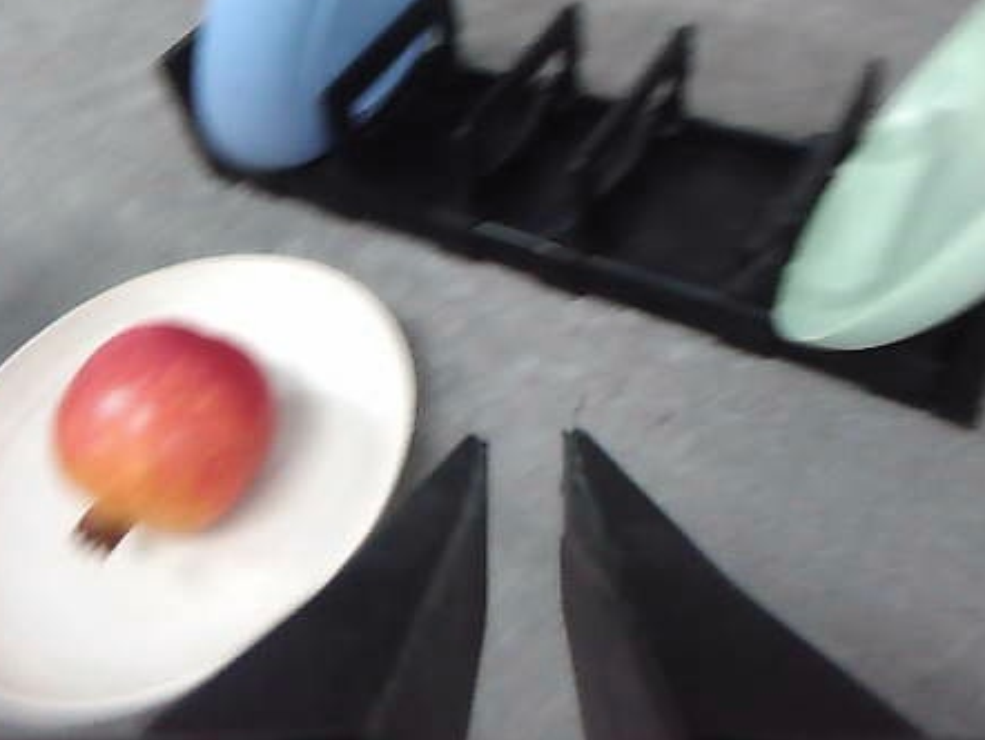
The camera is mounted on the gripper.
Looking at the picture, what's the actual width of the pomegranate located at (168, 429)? 8.0cm
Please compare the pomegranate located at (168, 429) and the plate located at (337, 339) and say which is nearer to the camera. The pomegranate
